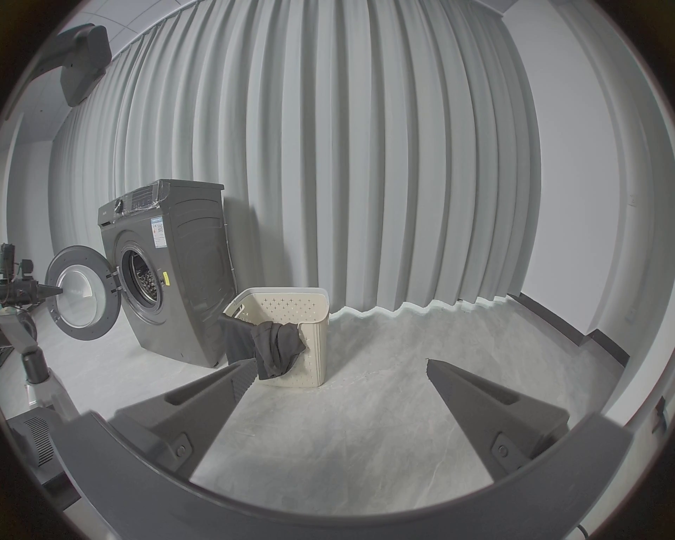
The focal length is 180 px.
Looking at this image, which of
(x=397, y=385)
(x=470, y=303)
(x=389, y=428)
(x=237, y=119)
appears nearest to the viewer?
(x=389, y=428)

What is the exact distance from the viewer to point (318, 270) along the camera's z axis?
1.16 m

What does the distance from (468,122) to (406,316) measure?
1.34 meters

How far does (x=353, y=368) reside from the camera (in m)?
0.78

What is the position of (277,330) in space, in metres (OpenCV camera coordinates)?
(-0.191, 0.195, 0.547)

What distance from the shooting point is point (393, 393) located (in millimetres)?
637

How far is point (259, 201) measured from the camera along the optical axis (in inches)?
37.38

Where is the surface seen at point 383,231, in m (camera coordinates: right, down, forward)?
(0.276, -0.227, 1.077)

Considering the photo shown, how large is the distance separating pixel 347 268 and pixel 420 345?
627 millimetres

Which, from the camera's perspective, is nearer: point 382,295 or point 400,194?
point 400,194

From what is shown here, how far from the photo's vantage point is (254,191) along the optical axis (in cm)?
95.4

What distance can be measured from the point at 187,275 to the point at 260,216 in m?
0.52

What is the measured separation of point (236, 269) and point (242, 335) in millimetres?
652

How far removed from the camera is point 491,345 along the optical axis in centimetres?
81.8

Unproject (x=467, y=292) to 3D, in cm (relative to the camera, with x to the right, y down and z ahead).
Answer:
(98.2, 17.5, 120.7)

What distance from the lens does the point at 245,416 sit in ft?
1.71

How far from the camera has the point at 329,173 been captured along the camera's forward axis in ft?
3.02

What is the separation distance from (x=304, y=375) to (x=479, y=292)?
55.07 inches

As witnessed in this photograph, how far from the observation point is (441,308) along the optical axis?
1.24 metres

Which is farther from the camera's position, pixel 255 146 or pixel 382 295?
pixel 382 295

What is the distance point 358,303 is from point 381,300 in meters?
0.16

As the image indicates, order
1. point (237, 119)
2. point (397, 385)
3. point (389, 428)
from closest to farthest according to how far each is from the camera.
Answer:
point (389, 428) < point (397, 385) < point (237, 119)

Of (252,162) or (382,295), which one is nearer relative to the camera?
(252,162)
